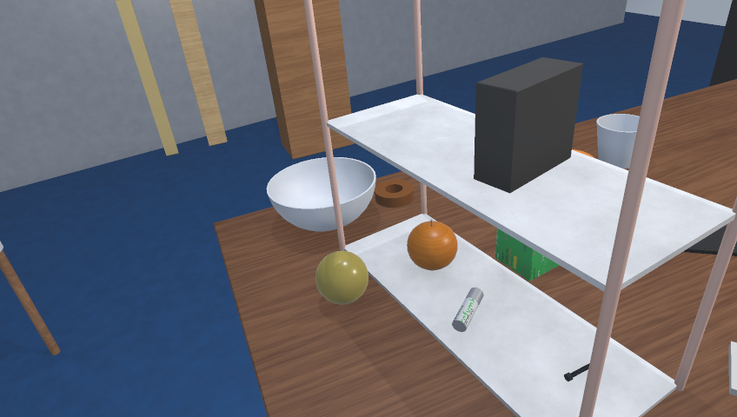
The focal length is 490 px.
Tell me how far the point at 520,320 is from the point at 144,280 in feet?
5.953

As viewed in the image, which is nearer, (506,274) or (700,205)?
(700,205)

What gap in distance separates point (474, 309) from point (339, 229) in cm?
24.1

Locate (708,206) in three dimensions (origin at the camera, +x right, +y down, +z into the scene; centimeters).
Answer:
(28.2, -0.2, 40.7)

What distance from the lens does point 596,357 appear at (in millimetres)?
361

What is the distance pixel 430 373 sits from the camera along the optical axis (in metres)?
0.547

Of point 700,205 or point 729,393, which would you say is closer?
point 700,205

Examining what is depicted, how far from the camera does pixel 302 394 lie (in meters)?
0.538

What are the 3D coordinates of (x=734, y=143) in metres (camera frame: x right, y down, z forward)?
(0.711, -0.126, 0.954)

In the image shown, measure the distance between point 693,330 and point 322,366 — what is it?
1.249 ft

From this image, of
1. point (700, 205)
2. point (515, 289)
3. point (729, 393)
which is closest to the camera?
point (700, 205)

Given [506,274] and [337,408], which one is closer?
[337,408]

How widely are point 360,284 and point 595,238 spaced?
316 mm

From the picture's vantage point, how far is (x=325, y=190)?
2.941ft

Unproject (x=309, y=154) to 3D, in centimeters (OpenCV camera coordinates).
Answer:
(-35.2, -32.6, 295.1)

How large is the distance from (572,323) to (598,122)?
1.546ft

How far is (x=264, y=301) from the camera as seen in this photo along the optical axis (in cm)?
67.7

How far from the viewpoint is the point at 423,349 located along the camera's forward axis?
57.8 cm

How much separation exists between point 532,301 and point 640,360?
134 millimetres

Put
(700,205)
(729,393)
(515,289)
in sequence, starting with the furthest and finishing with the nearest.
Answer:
(515,289) → (729,393) → (700,205)

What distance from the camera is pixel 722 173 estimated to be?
0.863 metres

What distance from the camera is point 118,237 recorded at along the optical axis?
233.6 cm

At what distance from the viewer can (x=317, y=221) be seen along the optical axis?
2.481 feet
